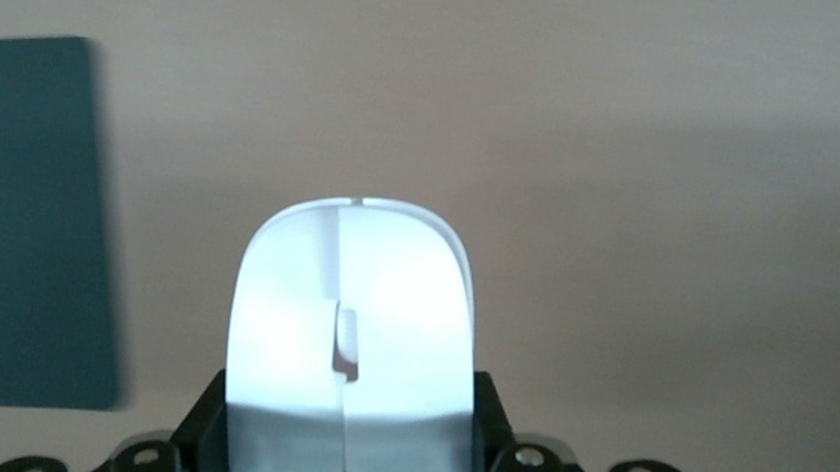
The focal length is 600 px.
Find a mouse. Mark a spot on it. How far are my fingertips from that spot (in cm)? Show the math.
Where the fingertips would meet: at (352, 419), depth ≈ 16.4 cm
Mouse: at (349, 395), depth ≈ 13.0 cm
Forward = object depth - fingertip depth = 13.0 - 16.4 = -3.4 cm
Right of the fingertips ≈ 0.1 cm
Down from the fingertips ≈ -1.8 cm
Total distance = sqrt(forward^2 + right^2 + down^2) = sqrt((-3.4)^2 + 0.1^2 + (-1.8)^2) = 3.8 cm
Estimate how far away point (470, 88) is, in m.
0.29
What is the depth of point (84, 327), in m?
0.33
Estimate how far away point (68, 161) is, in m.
0.31
